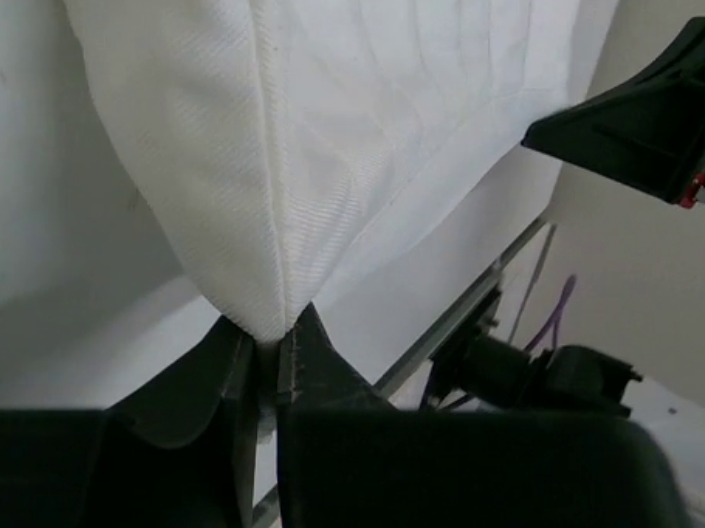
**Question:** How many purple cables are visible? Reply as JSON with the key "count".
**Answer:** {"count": 1}

**Question:** What depth would a depth sensor at the camera report for the point at 183,107?
**Answer:** The point at 183,107 sits about 11.3 centimetres away.

**Question:** Looking at this photo, what's the depth of the clothing @ 324,96?
**Answer:** I'd estimate 18.6 centimetres.

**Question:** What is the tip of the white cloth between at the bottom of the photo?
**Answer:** The two black gripper fingers

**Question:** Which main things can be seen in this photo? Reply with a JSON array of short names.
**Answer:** ["white fabric", "black gripper fingers", "white surface", "purple cable", "black mechanical parts"]

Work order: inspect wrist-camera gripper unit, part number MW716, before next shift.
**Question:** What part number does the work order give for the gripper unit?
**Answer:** MW716

